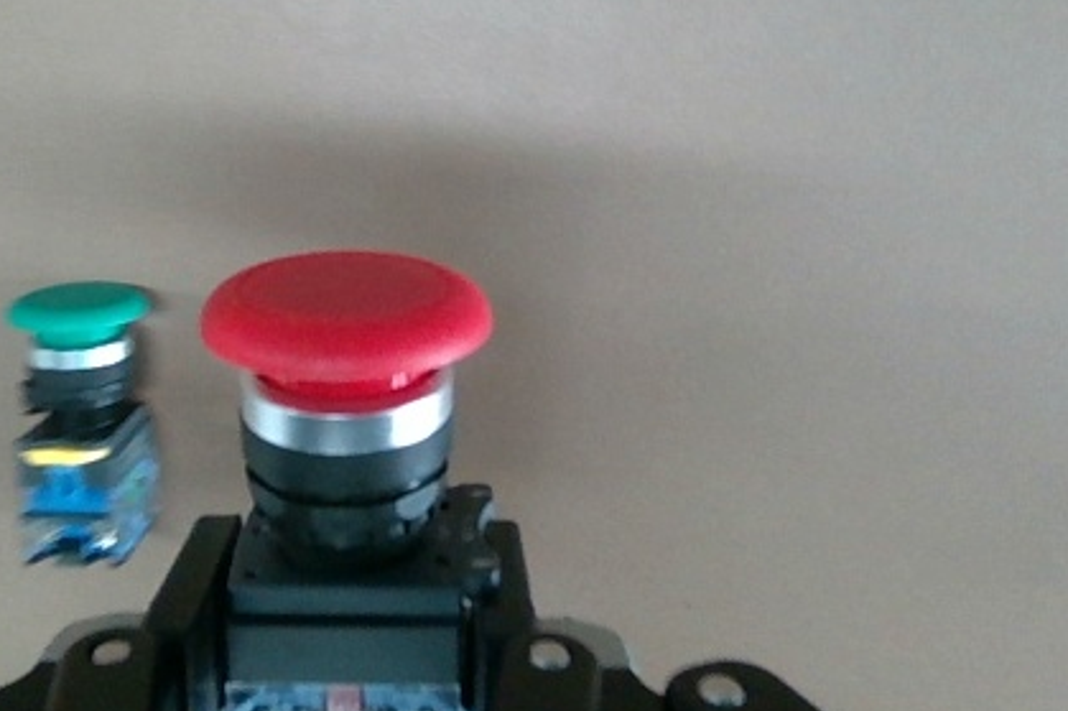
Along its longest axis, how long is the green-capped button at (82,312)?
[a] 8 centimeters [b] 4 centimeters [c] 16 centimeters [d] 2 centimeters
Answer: [b] 4 centimeters
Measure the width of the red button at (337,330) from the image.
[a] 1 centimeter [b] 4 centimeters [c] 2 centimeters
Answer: [b] 4 centimeters
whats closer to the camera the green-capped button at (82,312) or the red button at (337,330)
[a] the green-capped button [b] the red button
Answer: [b] the red button
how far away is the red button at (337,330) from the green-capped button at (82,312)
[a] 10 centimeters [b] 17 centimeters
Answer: [b] 17 centimeters
